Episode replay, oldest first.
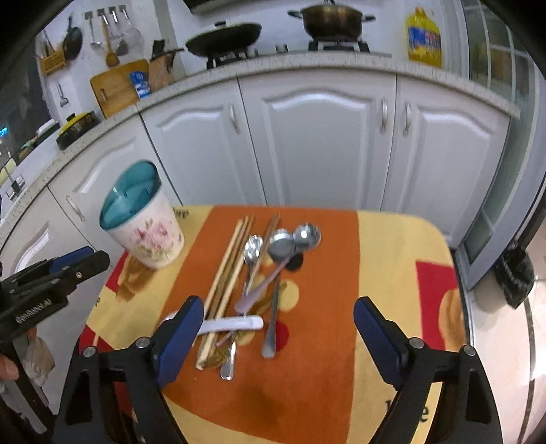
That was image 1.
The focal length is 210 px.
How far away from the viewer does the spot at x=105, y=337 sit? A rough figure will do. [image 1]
23 centimetres
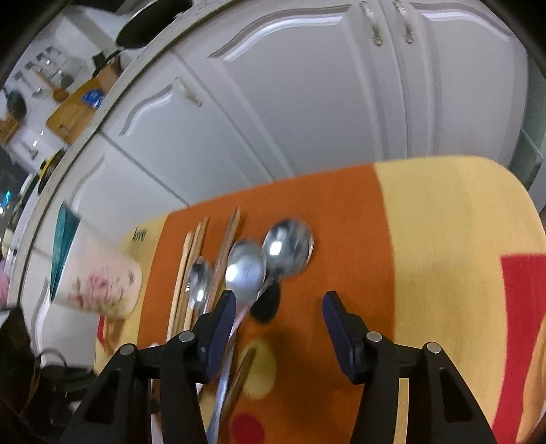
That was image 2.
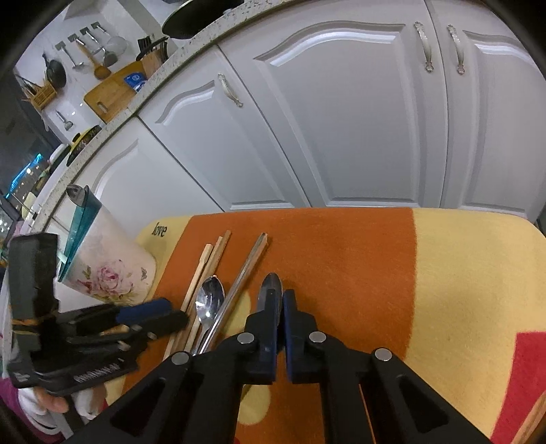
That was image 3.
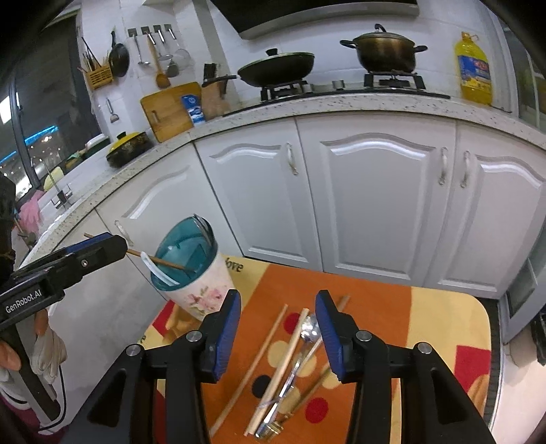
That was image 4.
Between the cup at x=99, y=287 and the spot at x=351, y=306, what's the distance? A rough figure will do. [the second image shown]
25 centimetres
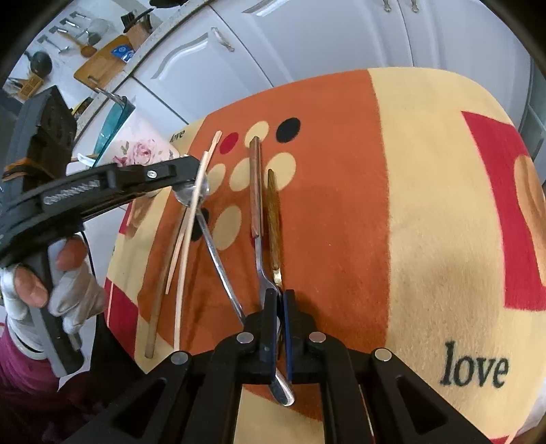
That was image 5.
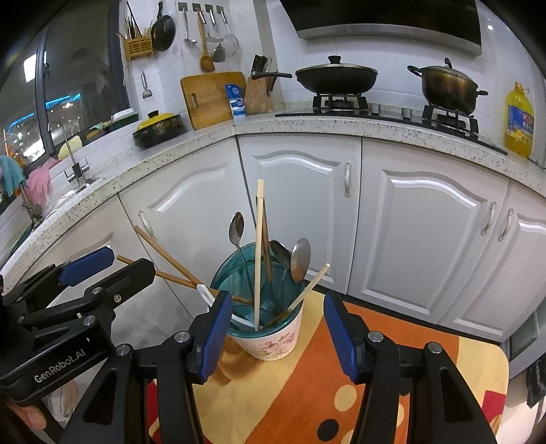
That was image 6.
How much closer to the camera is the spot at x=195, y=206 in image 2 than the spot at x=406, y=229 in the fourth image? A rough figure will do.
33 centimetres
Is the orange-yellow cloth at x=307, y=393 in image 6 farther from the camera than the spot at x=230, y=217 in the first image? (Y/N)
N
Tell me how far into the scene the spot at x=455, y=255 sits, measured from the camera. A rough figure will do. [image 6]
46 centimetres
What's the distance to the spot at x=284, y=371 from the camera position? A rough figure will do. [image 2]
12 centimetres
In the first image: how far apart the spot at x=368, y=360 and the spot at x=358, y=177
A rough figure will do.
59 centimetres
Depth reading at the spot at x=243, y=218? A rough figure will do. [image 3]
22 centimetres
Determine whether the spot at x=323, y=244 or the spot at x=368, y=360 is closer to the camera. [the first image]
the spot at x=368, y=360
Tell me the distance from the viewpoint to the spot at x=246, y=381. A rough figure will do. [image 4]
24 centimetres
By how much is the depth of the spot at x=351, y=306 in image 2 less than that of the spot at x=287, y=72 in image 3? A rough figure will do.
22 centimetres
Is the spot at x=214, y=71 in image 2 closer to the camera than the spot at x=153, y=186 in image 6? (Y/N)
Y
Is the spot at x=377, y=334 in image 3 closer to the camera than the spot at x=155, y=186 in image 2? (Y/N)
Y
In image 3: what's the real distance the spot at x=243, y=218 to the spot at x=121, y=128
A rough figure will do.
69 centimetres
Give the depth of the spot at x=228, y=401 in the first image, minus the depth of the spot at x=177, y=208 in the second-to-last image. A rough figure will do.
-6 centimetres
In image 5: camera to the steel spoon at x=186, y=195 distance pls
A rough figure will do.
15 centimetres
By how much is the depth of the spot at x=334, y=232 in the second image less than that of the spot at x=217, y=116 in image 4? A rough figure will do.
82 centimetres
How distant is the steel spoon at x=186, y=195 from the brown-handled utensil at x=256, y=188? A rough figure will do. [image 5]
6 centimetres
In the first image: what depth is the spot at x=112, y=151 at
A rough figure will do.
53 centimetres
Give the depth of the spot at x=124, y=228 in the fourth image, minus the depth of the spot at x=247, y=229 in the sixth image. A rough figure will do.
-36 centimetres
